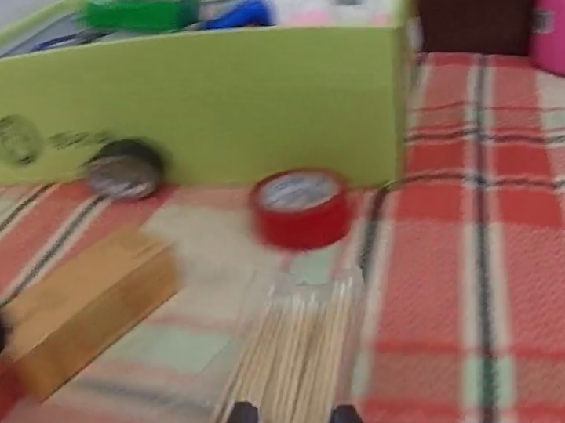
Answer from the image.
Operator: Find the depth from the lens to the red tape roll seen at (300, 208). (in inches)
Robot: 9.9 in
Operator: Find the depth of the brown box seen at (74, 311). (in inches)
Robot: 7.9 in
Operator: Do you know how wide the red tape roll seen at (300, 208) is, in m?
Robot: 0.042 m
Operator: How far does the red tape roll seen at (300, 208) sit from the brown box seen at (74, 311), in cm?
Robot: 10.5 cm
